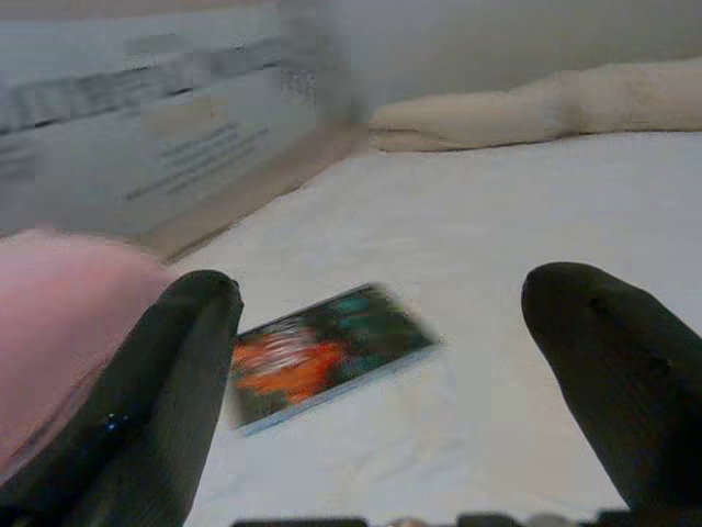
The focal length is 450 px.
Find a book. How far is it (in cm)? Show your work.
Position in the image: (293, 362)
Endpoints: (234, 390), (406, 312)
Apparent size = √((406 - 234)² + (390 - 312)²) = 189 px
True size ≈ 19.2 cm
Distance from the camera = focal length × true size / apparent size = 450 × 19.2 / 189 = 45.7 cm
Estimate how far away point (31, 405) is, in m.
0.387
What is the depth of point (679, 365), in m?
0.063
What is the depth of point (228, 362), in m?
0.097
